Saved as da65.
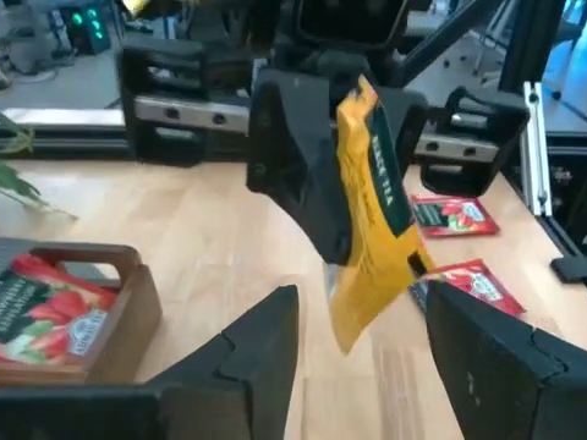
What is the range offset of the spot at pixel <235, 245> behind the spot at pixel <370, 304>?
About 0.270m

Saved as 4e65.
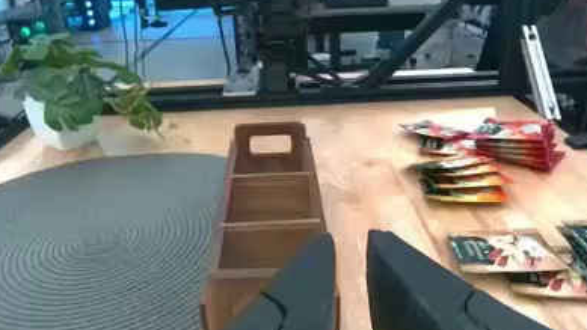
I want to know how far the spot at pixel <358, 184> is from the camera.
About 0.463m

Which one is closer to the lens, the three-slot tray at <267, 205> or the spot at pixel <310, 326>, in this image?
The spot at pixel <310, 326>

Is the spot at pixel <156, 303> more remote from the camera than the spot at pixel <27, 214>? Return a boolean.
False

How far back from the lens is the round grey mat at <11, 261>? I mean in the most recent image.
About 0.376m

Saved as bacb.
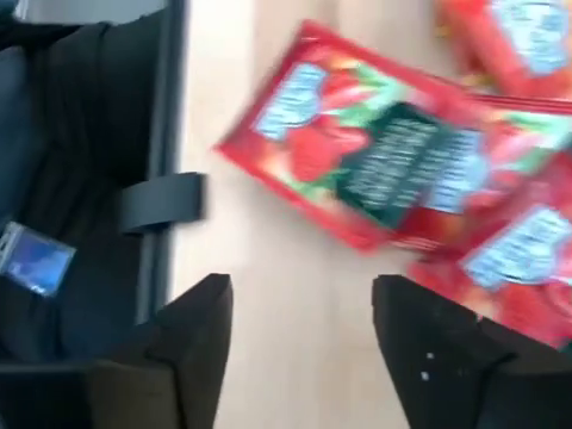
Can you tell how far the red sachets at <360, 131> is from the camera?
About 0.148m

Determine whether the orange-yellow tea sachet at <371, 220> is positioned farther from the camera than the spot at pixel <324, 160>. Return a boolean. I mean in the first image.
False

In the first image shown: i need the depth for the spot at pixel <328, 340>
About 0.277m

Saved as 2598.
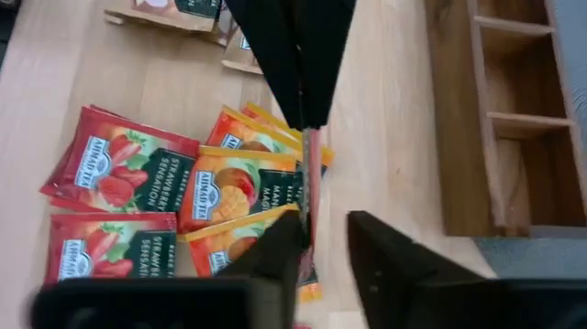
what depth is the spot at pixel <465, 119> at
About 0.216m

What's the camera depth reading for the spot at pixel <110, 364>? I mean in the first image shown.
About 0.227m

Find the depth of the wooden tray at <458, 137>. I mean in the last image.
About 0.222m

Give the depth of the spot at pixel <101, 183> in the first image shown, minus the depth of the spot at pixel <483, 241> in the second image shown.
0.113m

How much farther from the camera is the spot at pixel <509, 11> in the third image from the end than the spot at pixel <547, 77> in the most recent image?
0.469m

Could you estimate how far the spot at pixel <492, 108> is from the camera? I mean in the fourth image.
About 0.258m

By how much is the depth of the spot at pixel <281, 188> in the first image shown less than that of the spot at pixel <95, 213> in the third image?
0.355m

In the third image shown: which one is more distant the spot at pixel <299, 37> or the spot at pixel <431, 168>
The spot at pixel <299, 37>

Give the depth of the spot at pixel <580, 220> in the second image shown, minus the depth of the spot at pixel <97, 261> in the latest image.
0.206m

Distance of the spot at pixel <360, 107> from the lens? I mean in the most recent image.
About 0.246m

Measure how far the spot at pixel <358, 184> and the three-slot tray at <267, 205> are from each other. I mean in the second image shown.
About 0.129m

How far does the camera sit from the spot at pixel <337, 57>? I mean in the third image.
About 0.156m

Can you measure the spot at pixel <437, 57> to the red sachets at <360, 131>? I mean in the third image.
About 0.053m

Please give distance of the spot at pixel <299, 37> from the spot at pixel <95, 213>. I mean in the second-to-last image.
About 0.458m

